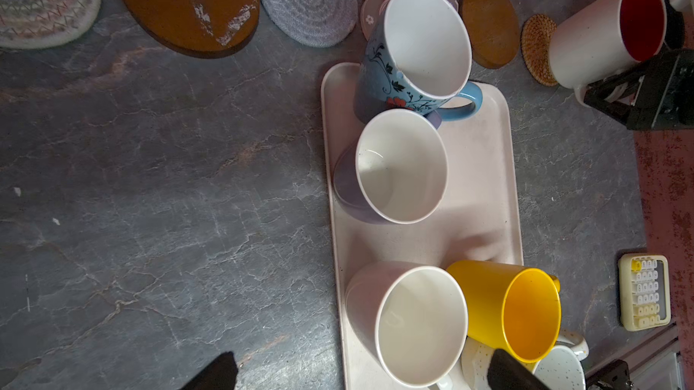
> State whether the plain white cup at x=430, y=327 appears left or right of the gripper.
Right.
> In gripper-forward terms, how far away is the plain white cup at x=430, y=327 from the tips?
102mm.
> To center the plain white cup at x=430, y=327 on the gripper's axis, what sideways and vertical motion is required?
61mm right, 97mm down.
